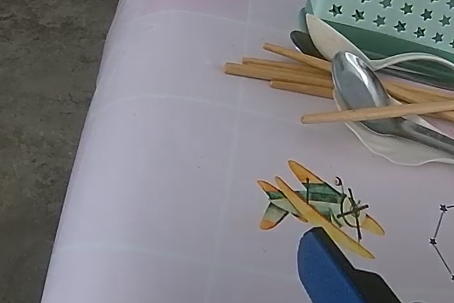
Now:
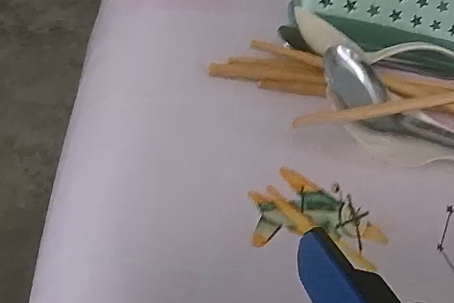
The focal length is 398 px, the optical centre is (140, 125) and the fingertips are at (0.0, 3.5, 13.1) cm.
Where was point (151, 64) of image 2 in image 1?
[168, 61]
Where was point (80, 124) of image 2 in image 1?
[97, 119]
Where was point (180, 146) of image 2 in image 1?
[195, 138]
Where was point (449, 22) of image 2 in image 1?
[450, 36]
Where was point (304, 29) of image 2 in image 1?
[315, 35]
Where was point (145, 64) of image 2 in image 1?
[163, 61]
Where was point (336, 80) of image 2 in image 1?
[342, 83]
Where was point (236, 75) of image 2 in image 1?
[249, 74]
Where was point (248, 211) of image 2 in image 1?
[257, 197]
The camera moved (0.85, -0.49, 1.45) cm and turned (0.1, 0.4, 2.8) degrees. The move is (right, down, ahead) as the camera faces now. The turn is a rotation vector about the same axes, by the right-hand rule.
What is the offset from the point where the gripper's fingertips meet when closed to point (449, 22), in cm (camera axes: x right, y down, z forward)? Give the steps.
Match in image 1: (450, 36)
Lens distortion: too large to triangulate
Estimated depth: about 21.2 cm
Right of the camera: about 21.9 cm
Down from the camera: about -7.2 cm
Offset = (right, down, depth) - fingertips = (21.9, -7.2, 21.2) - (0.0, 3.5, 13.1) = (21.9, -10.7, 8.1) cm
Between the fingers? no
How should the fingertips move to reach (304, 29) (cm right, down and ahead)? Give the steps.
Match in image 1: (315, 35)
Lens distortion: too large to triangulate
Estimated depth: about 23.0 cm
Right of the camera: about 10.3 cm
Down from the camera: about -6.0 cm
Offset = (right, down, depth) - fingertips = (10.3, -6.0, 23.0) - (0.0, 3.5, 13.1) = (10.3, -9.5, 9.9) cm
Between the fingers? no
